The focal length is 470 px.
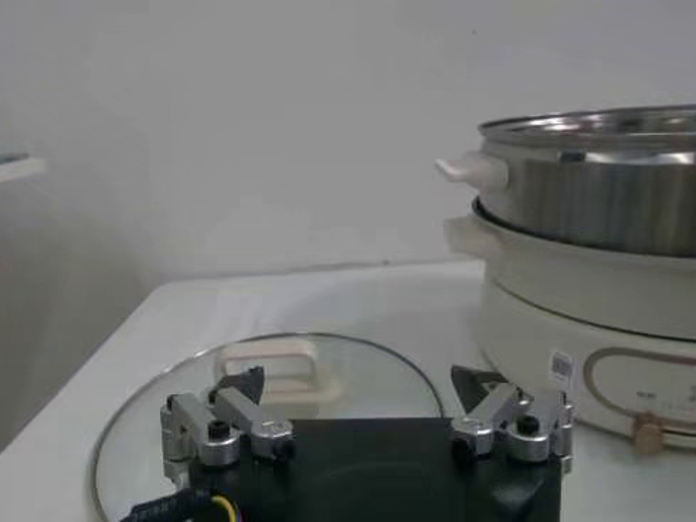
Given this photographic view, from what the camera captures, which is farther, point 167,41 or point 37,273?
point 37,273

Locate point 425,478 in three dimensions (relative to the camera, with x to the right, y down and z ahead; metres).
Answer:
(0.023, 0.064, 0.138)

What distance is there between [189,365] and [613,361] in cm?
38.6

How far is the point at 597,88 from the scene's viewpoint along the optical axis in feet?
2.16

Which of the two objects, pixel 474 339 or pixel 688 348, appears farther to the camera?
pixel 474 339

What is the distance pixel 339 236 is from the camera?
0.72 m

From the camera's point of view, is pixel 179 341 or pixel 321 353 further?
pixel 179 341

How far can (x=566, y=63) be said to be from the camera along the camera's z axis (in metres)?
0.65

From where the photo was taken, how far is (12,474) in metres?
0.35

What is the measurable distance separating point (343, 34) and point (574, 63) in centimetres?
32.0

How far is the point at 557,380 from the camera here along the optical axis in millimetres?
354

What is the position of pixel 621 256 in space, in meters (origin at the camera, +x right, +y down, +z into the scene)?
(0.170, -0.003, 0.293)

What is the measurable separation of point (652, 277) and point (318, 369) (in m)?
0.24

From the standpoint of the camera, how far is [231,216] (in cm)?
70.7

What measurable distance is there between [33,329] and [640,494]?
0.85 metres

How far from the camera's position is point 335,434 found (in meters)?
0.16

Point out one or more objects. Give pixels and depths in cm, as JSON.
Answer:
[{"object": "cover", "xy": [279, 372], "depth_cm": 37.7}]

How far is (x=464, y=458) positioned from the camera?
0.15 m
